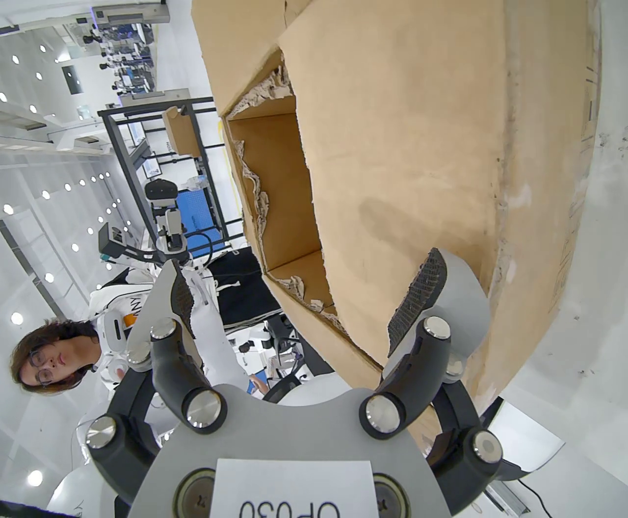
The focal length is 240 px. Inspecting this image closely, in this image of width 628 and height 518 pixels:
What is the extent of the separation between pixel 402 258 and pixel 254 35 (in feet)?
0.599

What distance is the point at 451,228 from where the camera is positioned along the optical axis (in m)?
0.102

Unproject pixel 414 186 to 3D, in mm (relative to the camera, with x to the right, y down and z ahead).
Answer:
(53, -30, 108)

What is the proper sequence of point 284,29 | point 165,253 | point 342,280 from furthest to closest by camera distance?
point 165,253 > point 342,280 > point 284,29

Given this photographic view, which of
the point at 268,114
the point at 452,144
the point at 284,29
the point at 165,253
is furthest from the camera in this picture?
the point at 165,253

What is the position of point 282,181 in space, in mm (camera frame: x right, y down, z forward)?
(-29, -100, 342)

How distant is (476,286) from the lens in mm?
75

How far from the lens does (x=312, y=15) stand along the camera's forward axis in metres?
0.111

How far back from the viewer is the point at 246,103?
23.7 centimetres

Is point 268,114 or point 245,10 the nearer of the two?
point 245,10

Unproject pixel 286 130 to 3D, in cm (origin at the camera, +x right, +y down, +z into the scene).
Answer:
(-2.1, -16.7, 32.5)

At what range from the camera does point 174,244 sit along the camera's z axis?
1.401ft

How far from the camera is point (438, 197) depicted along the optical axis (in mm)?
101

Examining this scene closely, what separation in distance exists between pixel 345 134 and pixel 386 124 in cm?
2.7

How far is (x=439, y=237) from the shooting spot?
0.108m

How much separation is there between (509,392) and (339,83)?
361 millimetres

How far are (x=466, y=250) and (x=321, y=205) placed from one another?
10.1cm

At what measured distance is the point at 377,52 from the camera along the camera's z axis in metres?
0.095

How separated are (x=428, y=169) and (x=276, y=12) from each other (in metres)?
0.131

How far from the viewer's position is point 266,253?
1.206 feet

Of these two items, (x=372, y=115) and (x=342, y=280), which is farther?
(x=342, y=280)

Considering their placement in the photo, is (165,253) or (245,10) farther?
(165,253)
